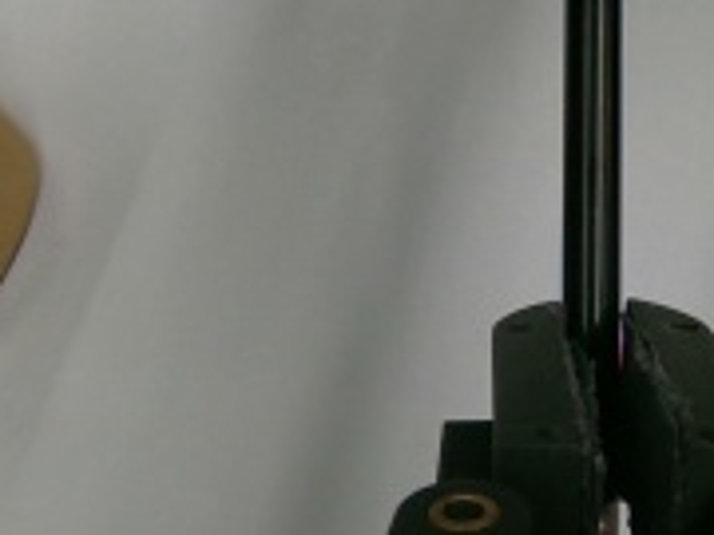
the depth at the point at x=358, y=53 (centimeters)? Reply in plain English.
The camera is 26.8 centimetres from the point at x=358, y=53.

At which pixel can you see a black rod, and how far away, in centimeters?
x=593, y=85, 9.0 centimetres

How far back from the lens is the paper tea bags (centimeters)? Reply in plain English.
I don't see any paper tea bags in this image.

